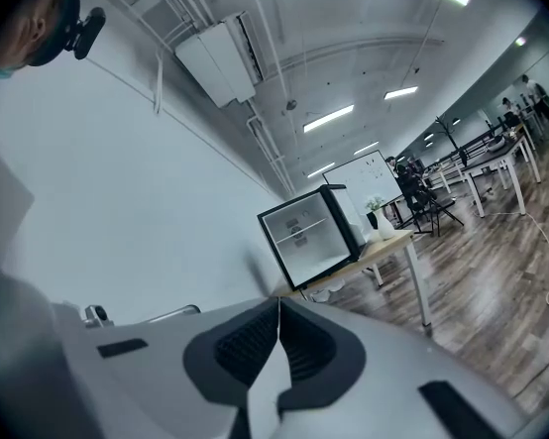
Given the point at (x=266, y=289) and the point at (x=249, y=232), return the one closer to the camera. The point at (x=266, y=289)
I'd like to know how much farther the point at (x=262, y=91) is than the point at (x=394, y=295) from where the camera is. Roughly is fine. 108 cm
what is distance between the point at (x=266, y=289) and the point at (x=250, y=258)
Roughly is fine. 25 cm
